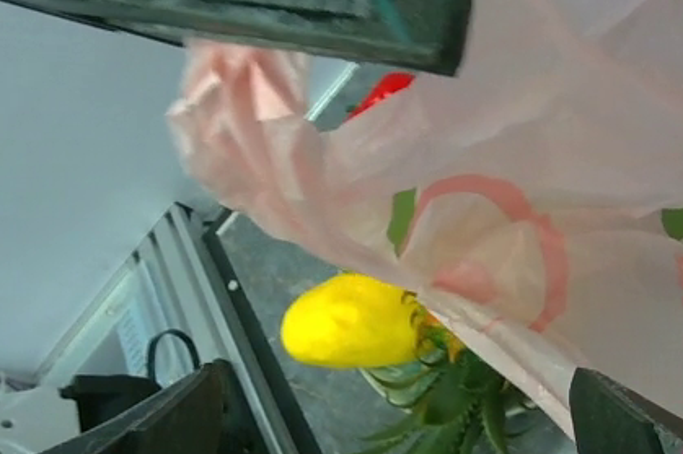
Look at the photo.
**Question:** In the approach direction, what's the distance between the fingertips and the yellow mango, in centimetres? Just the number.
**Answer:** 16

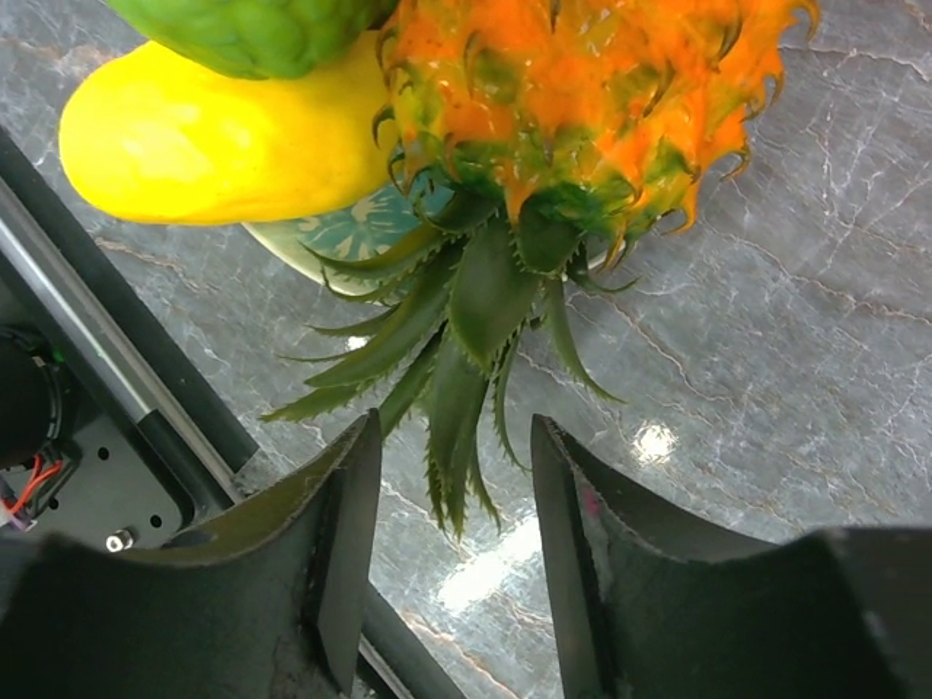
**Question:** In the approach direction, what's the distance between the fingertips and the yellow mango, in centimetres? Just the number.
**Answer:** 7

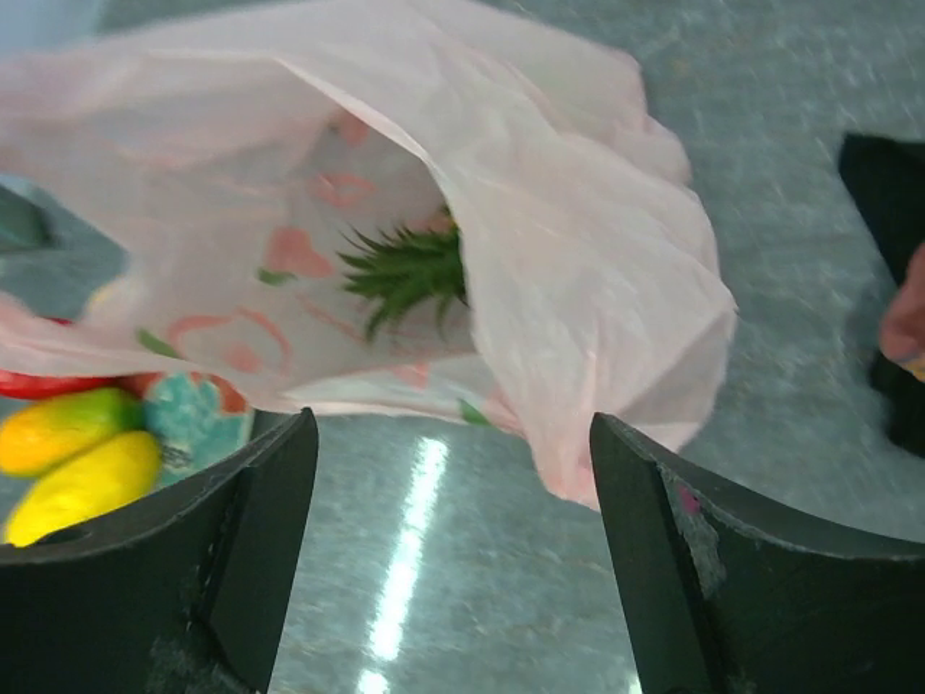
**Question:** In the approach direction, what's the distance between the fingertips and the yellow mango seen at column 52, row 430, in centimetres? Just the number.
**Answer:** 16

